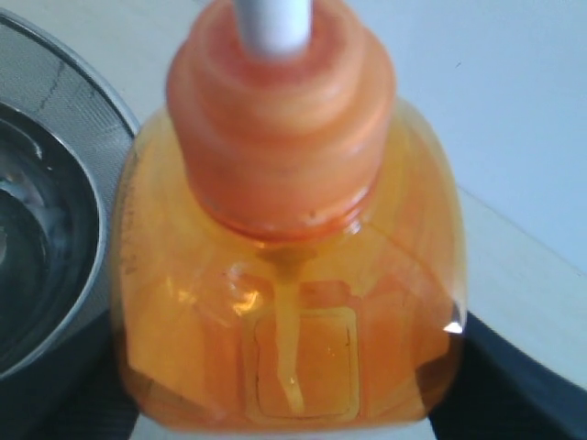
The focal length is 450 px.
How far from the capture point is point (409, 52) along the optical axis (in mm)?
385

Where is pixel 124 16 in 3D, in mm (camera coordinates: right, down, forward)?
(-133, -145, 360)

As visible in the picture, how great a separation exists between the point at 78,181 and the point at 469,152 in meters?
0.352

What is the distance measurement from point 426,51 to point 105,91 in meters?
0.265

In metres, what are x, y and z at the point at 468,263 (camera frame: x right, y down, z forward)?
(0.156, 0.056, 0.405)

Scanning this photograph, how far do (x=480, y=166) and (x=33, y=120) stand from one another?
15.02 inches

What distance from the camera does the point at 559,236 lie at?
475 mm

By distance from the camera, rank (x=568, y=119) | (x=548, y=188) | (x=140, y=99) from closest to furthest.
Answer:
(x=140, y=99) → (x=568, y=119) → (x=548, y=188)

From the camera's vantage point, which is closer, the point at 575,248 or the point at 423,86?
the point at 423,86

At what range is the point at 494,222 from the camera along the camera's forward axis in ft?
1.485

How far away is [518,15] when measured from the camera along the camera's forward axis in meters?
0.333

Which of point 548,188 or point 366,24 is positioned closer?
point 366,24

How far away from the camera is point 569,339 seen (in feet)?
1.369

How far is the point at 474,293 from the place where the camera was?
390 millimetres

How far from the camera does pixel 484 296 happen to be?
1.293ft

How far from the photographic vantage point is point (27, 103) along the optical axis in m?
0.219

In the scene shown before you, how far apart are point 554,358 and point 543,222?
0.455ft
